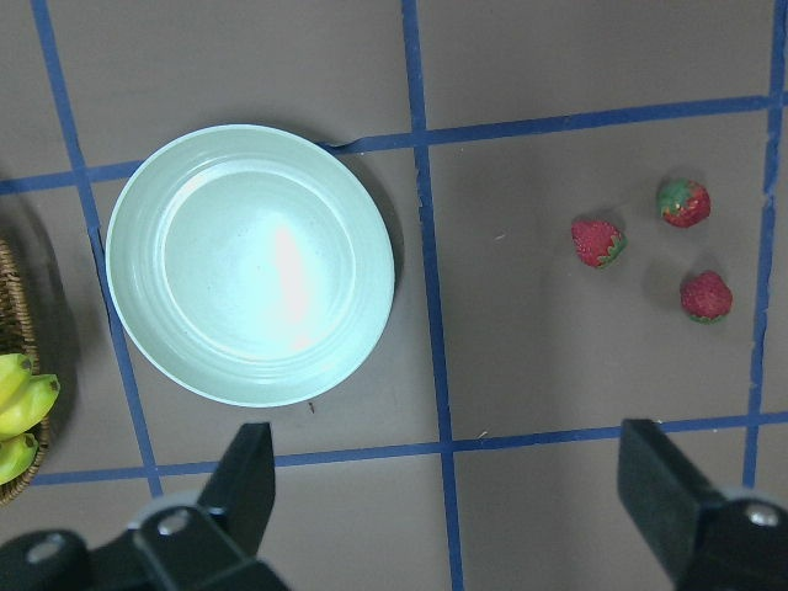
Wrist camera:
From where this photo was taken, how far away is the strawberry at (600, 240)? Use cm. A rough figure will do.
38 cm.
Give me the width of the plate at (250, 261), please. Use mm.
196 mm.
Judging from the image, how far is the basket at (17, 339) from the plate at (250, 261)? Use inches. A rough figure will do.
7 in.
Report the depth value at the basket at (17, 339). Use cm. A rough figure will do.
41 cm.
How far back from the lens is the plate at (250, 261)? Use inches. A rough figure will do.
16 in.
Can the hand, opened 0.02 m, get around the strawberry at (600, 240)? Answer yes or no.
No.
